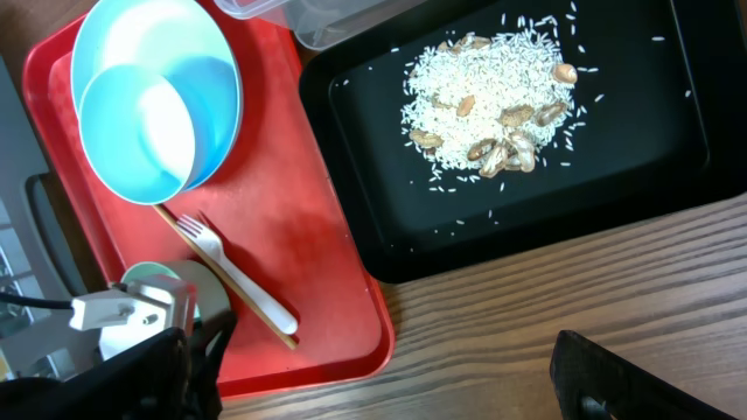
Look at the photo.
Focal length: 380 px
How far must the jaws travel forward to reach the level of the white fork at (199, 232), in centimeters? Reply in plain English. Answer: About 26.1 cm.
Would the wooden chopstick at (286, 338) remain out ahead of the end effector after it moves 30 cm forward? True or false? Answer: false
lateral offset of the wooden chopstick at (286, 338) from the gripper fingers, in centimeters? Reply in plain English. Answer: For the wooden chopstick at (286, 338): 8.5 cm to the left.
how far is the white fork at (199, 232) off the gripper centerline, left or right, in centimeters? Reply in plain English. Answer: Roughly 17.3 cm to the left.
